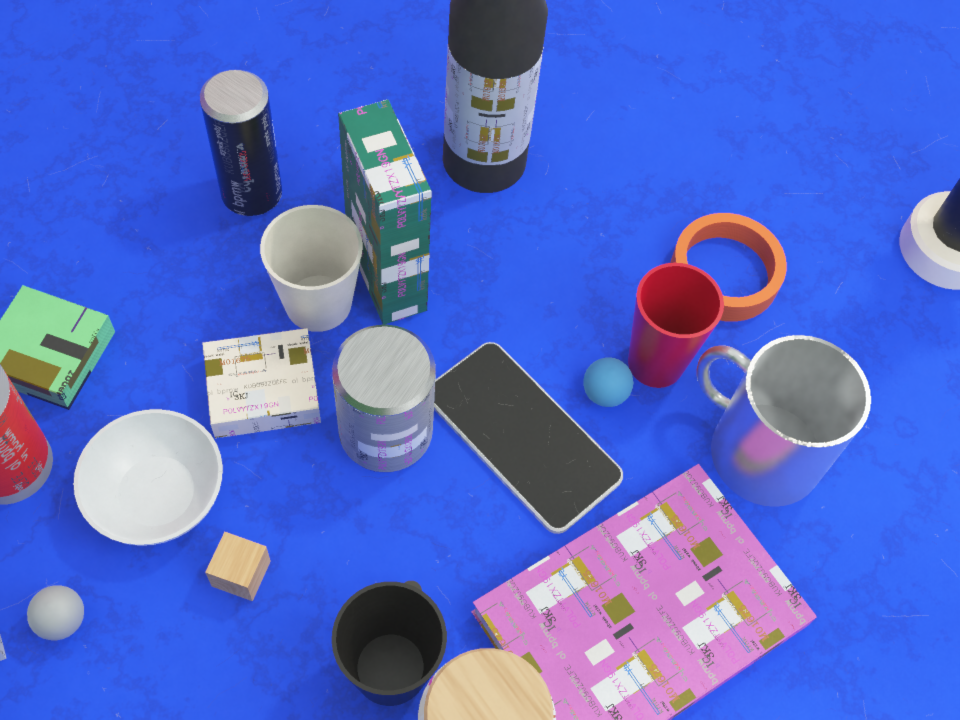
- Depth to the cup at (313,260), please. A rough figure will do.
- 40in
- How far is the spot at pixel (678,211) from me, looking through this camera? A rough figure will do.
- 43in
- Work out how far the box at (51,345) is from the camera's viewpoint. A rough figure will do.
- 38in
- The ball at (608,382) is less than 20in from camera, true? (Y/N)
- N
